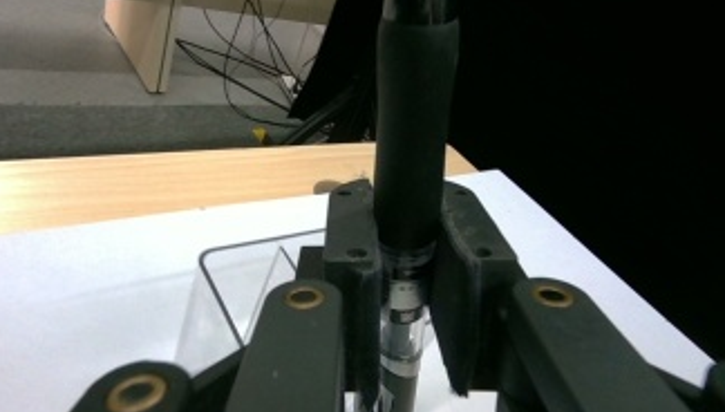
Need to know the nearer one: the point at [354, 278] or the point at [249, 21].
That would be the point at [354, 278].

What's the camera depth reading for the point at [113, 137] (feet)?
The camera is 5 feet from the point at [113, 137].

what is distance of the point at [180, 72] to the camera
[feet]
Roughly 6 feet.

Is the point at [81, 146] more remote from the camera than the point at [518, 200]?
yes

